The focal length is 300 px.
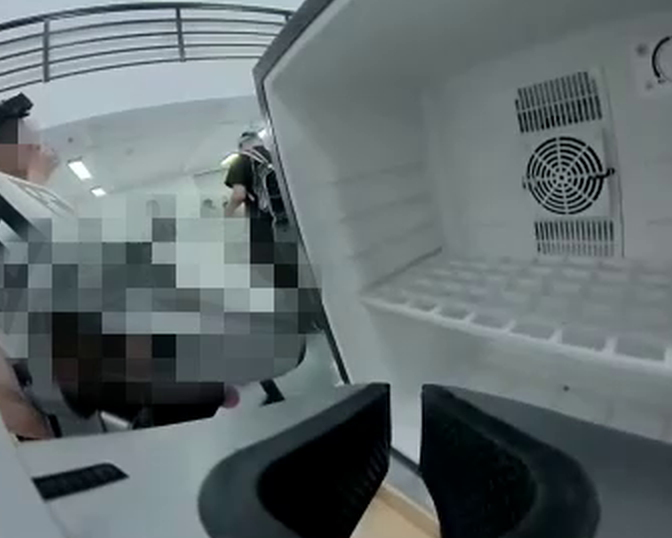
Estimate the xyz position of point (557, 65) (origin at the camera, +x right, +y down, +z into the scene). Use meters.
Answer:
(0.204, -0.197, 0.201)

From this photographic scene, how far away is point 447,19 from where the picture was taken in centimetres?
17.3

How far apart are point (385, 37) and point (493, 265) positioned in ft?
0.857

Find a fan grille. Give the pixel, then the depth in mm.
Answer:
(567,175), 228 mm

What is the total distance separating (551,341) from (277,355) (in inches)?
6.39

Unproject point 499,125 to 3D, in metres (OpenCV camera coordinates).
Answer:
(0.178, -0.162, 0.281)

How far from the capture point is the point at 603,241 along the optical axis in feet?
0.755

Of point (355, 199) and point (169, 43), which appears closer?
point (355, 199)

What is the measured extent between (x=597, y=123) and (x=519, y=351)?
0.314 meters

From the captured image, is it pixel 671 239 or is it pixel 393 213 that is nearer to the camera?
pixel 671 239

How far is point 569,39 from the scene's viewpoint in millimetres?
178

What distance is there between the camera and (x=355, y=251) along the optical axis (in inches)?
13.02

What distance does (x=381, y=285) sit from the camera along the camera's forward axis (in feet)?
1.150

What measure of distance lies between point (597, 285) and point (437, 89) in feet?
0.972

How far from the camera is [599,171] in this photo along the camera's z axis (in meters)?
0.203

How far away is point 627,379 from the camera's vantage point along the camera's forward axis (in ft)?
0.773

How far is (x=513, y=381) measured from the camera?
337mm

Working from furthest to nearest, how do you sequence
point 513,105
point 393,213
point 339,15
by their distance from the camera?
1. point 393,213
2. point 513,105
3. point 339,15
